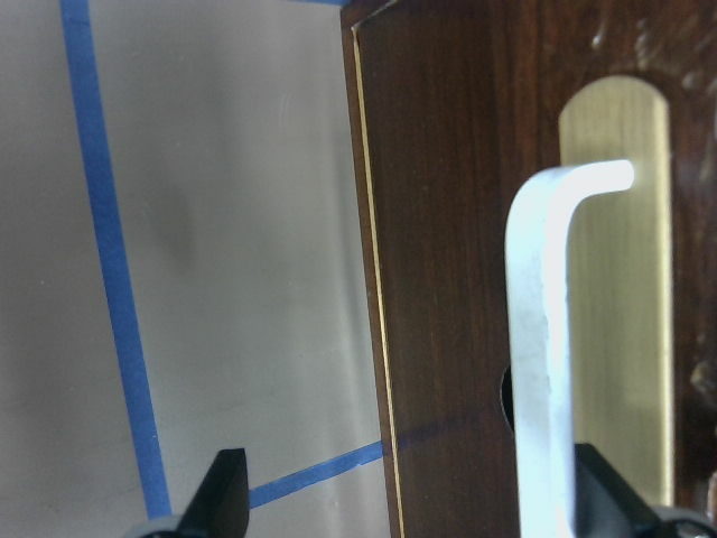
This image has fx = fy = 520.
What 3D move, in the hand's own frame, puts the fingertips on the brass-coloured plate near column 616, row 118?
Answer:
51 mm right / 98 mm up / 20 mm back.
